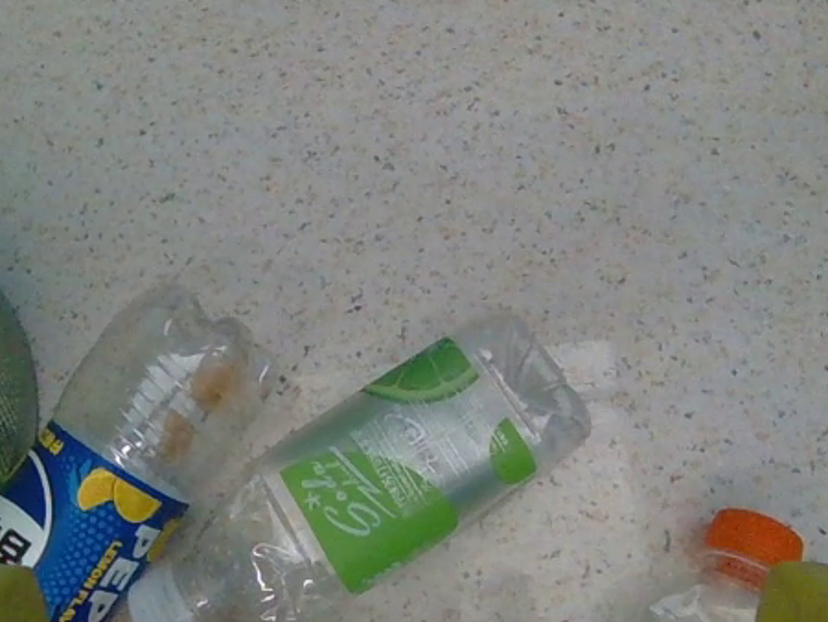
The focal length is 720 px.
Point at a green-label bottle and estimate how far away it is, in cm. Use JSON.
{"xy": [385, 494], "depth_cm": 22.4}
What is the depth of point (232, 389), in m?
0.263
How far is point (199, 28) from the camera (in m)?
0.356
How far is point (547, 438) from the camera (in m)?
0.230
